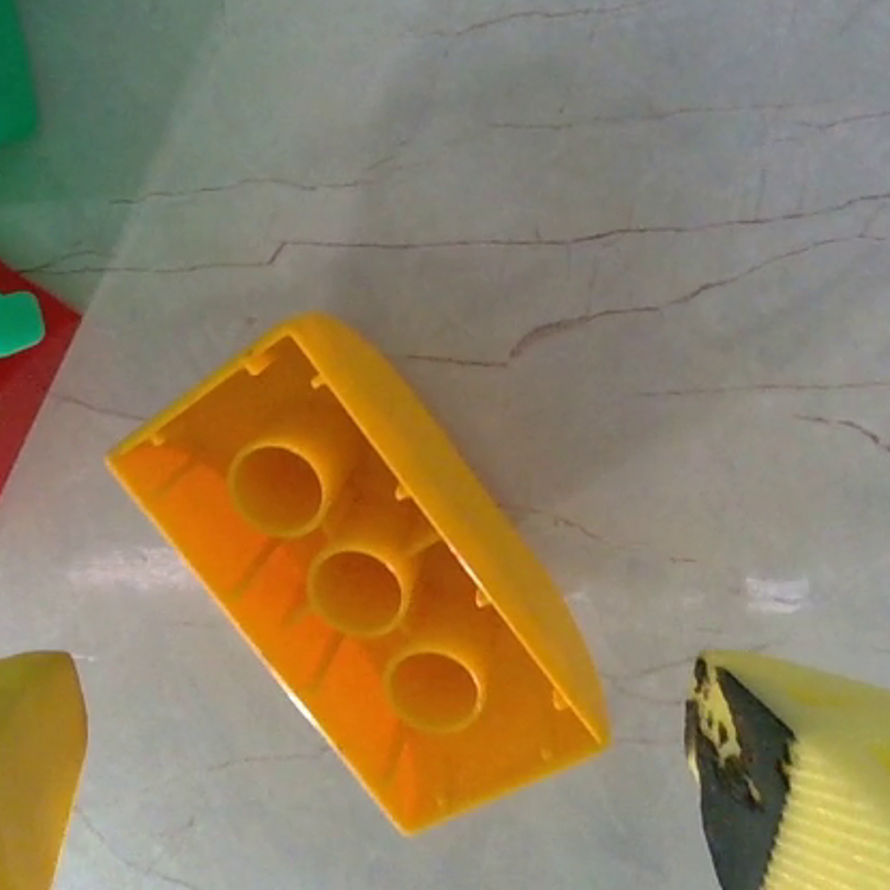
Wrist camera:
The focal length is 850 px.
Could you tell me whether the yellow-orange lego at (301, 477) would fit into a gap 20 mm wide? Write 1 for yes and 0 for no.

0

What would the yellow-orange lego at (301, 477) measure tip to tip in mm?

61 mm

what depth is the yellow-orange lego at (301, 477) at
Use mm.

104 mm

